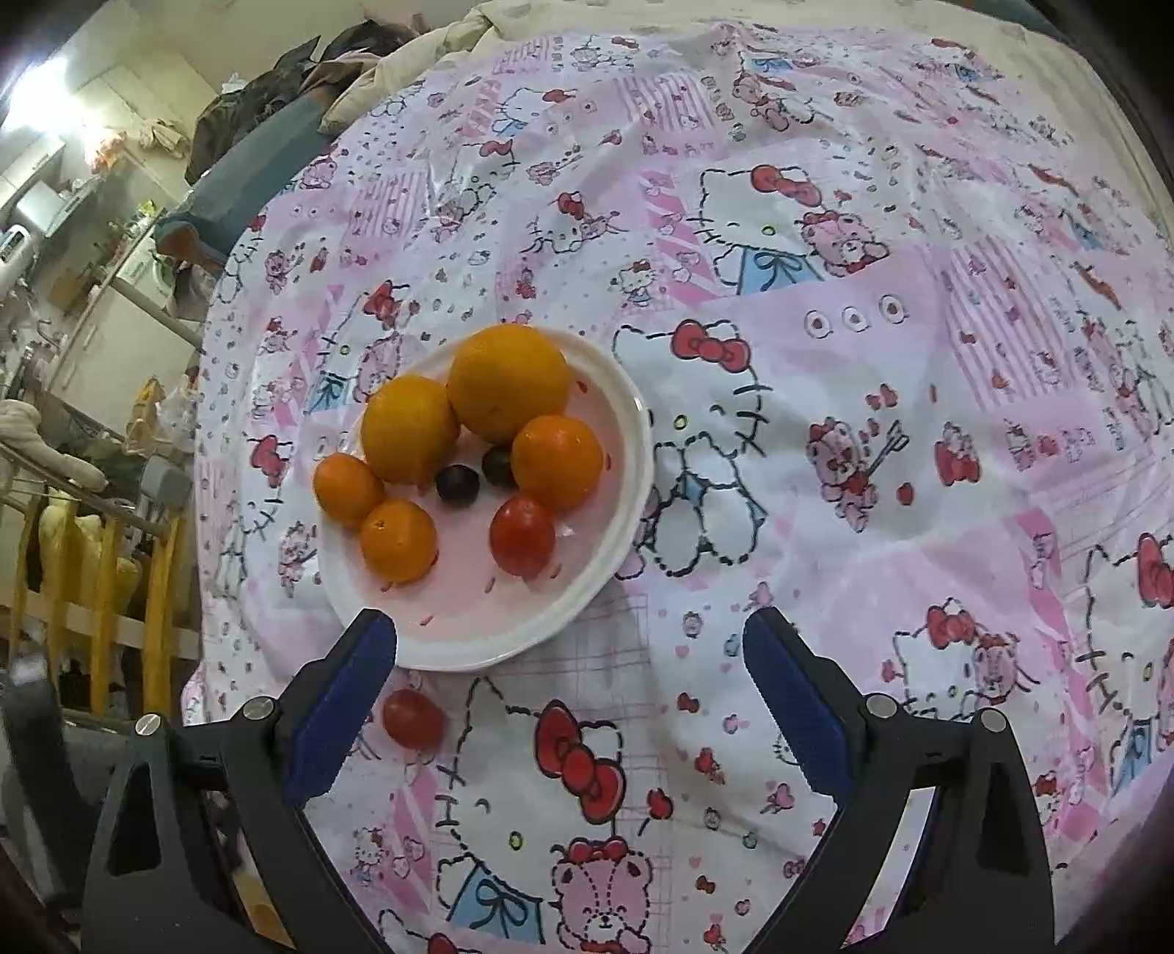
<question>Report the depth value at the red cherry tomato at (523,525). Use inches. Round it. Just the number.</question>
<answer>8</answer>
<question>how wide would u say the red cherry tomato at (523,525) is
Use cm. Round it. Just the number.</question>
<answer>3</answer>
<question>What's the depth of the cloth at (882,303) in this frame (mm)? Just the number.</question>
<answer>180</answer>
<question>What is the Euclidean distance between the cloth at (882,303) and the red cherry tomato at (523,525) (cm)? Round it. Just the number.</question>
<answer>21</answer>
